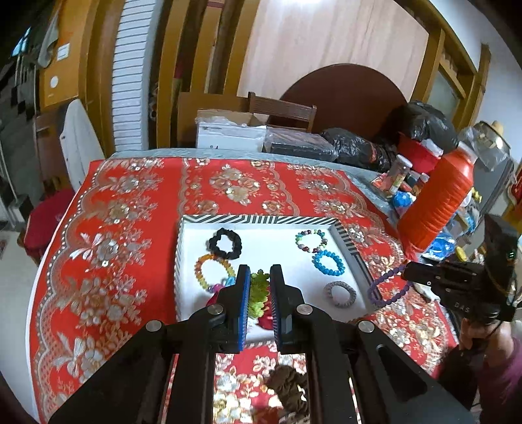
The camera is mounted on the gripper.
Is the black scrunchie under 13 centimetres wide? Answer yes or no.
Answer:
yes
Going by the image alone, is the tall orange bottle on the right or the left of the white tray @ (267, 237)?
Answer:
right
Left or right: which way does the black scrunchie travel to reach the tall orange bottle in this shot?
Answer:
right
